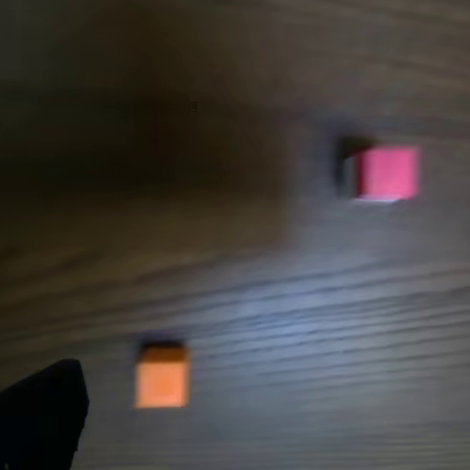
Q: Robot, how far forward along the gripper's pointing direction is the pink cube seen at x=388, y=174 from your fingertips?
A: 16.0 centimetres in the pointing direction.
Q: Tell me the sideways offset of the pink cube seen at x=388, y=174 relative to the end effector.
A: Approximately 4.9 centimetres right.
